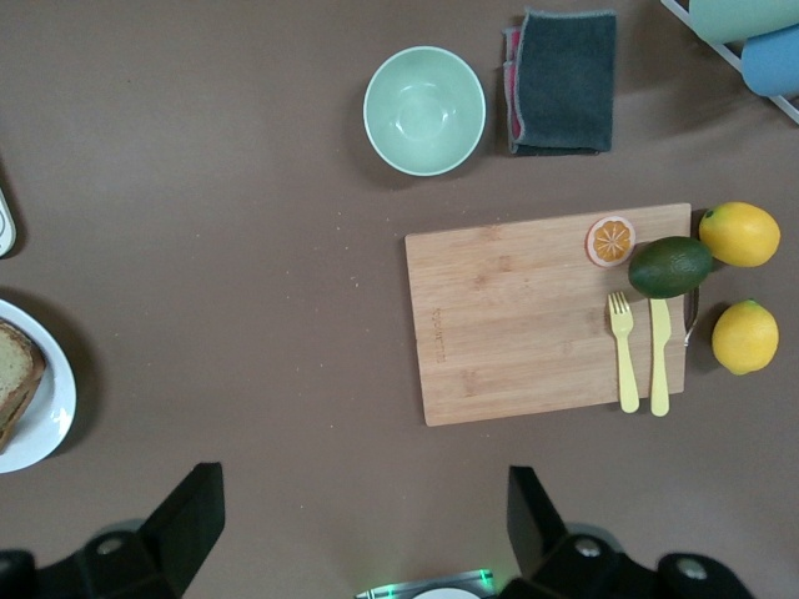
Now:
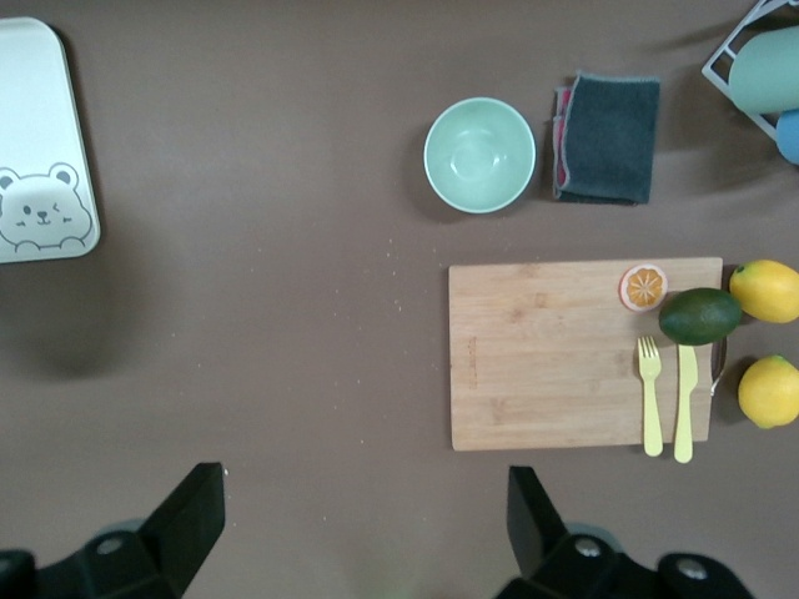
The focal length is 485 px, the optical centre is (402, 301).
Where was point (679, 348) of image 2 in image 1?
[651, 301]
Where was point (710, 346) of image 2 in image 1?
[682, 296]
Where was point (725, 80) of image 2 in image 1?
[686, 7]
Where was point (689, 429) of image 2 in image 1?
[665, 383]
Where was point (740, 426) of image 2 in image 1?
[715, 374]
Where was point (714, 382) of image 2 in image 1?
[688, 332]
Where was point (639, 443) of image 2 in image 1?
[616, 401]
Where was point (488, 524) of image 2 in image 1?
[469, 495]
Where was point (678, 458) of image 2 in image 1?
[655, 412]
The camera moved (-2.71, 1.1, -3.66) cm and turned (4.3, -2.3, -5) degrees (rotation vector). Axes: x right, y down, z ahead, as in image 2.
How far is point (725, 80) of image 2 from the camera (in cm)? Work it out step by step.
Same point in image 1: (686, 7)
Lens distortion: small
Corrected for the turn = (686, 7) rotated by (-4.3, 2.3, 5) degrees = (724, 74)
Shift in y = 74 - 80 = -6 px, too small to triangulate
Estimated depth ~ 54.4 cm
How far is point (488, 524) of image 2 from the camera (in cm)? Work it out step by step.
Same point in image 1: (469, 495)
Lens distortion: small
Corrected for the turn = (469, 495) rotated by (-4.3, 2.3, 5) degrees = (472, 546)
Shift in y = 546 - 524 = 22 px
Pixels from centre = 546 - 301 = 245 px
Depth = (focal length * move down - pixels from centre * move ahead) / shift = (485 * 1.1 - 245 * (-3.66)) / 22 = (533.5 - (-896.7)) / 22 = 1430.2 / 22 = 65.0 cm
